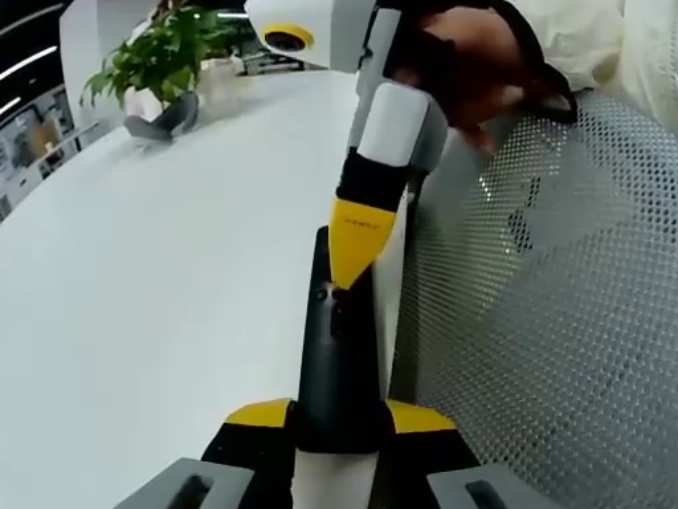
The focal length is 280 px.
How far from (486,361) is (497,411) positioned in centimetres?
2.7

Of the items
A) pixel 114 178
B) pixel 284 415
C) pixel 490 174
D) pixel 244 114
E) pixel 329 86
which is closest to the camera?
pixel 284 415

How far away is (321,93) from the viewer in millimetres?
670

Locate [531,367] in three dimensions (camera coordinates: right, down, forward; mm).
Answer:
(81, 47, 91)

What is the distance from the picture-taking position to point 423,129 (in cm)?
9.6

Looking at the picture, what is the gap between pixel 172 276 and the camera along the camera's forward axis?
191mm

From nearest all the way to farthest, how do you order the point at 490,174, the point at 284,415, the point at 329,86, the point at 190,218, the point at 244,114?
the point at 284,415 < the point at 490,174 < the point at 190,218 < the point at 244,114 < the point at 329,86

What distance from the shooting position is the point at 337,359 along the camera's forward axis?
113mm

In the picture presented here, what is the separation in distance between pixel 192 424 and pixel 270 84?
108.5cm

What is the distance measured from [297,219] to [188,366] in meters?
0.15

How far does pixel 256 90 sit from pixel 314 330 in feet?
3.03

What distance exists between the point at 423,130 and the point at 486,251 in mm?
84

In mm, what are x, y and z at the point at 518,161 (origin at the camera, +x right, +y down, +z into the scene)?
(105, -56, 134)

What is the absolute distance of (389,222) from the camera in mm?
115

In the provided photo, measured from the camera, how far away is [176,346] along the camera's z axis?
14.7 centimetres

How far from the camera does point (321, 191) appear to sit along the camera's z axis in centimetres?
27.0

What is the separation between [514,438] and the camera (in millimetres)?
81

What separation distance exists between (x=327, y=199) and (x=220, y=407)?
19.7cm

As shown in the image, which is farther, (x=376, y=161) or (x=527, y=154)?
(x=527, y=154)

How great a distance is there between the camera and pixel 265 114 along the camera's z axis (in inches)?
20.46

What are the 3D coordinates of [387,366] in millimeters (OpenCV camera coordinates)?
(23, 54, 126)

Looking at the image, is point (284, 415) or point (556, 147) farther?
point (556, 147)

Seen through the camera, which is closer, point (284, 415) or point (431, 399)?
point (284, 415)
